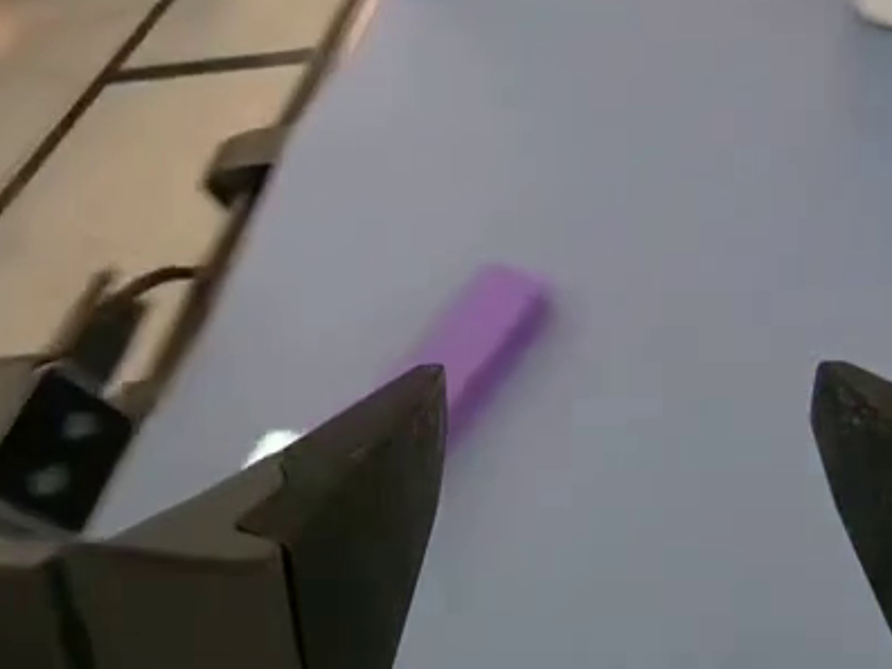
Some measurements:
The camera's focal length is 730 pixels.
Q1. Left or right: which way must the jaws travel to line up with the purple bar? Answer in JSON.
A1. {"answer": "left"}

